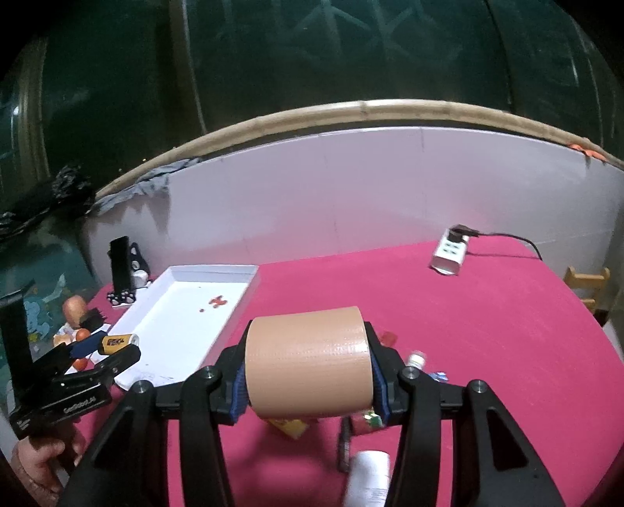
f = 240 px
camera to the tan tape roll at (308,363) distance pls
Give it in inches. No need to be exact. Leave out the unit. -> 3
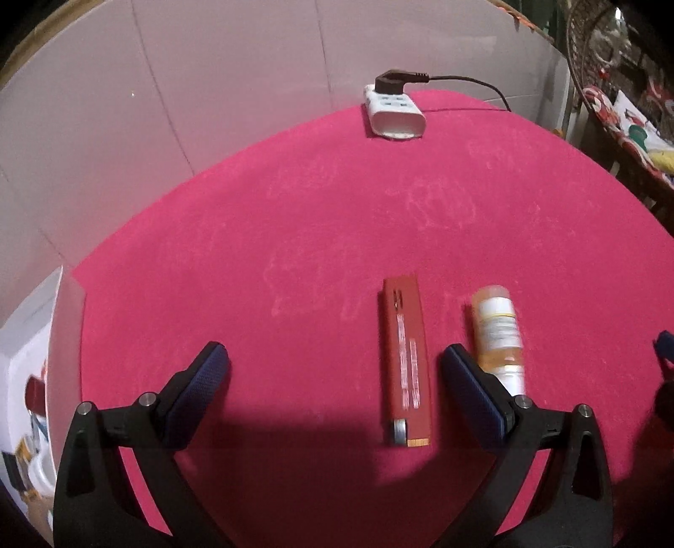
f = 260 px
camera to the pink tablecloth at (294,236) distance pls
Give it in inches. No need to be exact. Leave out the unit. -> 6
